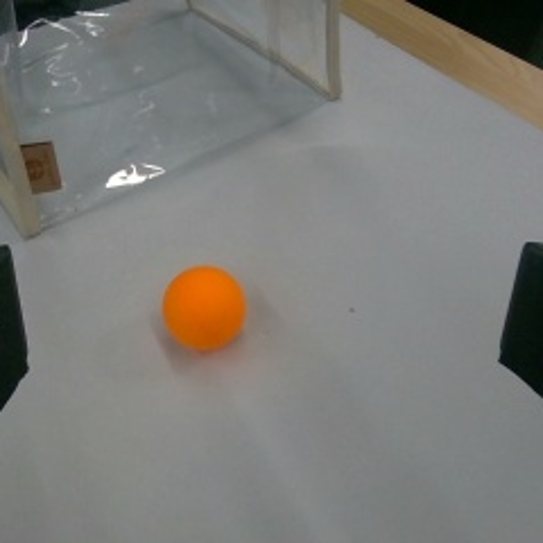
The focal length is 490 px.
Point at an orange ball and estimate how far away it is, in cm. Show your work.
Location: (202, 302)
Opposite edges: (164, 308), (245, 308)
Size in the image = 245 - 164 = 81 px
Physical size ≈ 3.8 cm
Distance = focal length * physical size / size in the image = 490 * 3.8 / 81 = 23.0 cm
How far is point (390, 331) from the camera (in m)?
0.25
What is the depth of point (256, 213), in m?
0.30
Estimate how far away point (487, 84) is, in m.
0.41
